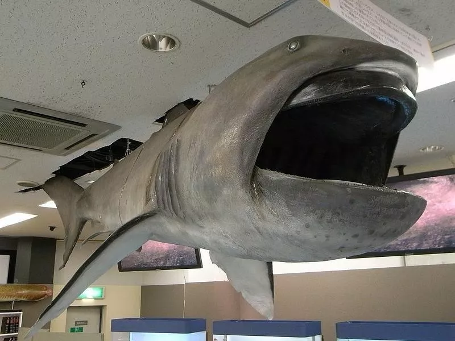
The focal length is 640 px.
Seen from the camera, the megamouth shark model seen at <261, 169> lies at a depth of 2.53 m.
